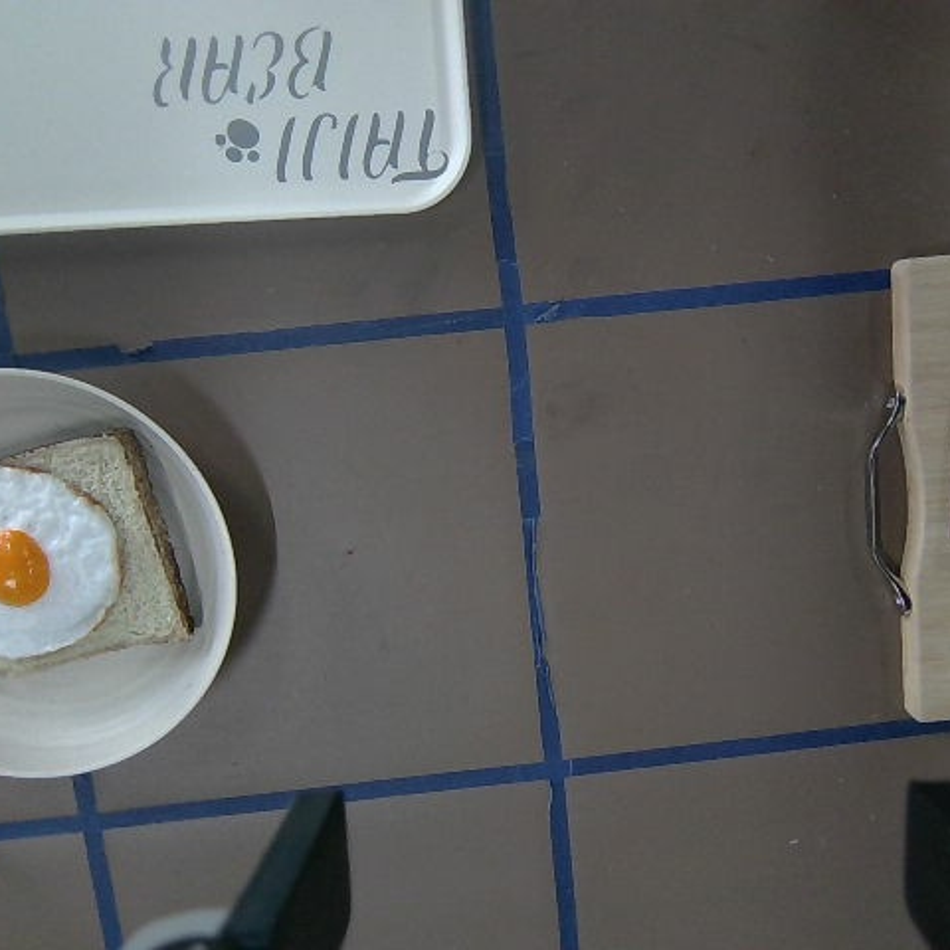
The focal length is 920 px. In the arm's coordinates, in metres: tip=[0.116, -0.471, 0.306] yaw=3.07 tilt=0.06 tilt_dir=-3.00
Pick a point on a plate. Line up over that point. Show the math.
Plate: pixel (76, 717)
Where the gripper would land: (541, 530)
Offset right in the image: about -0.236 m
Offset up in the image: about -0.088 m
Image right, in the arm's axes = (cos(yaw), sin(yaw)) = (cos(3.07), sin(3.07)) = (-0.997, 0.072)
Image up, in the arm's axes = (-sin(yaw), cos(yaw)) = (-0.072, -0.997)
Move = offset right * image right + offset up * image up = -0.236 * (-0.997, 0.072) + (-0.088) * (-0.072, -0.997) = (0.242, 0.071) m
Goal = tip + move = (0.116, -0.471) + (0.242, 0.071) = (0.358, -0.400) m
Distance to move = sqrt(0.242^2 + 0.071^2) = 0.252 m
Lined up already (within 0.02 m)? 0.252 >= 0.02, so no
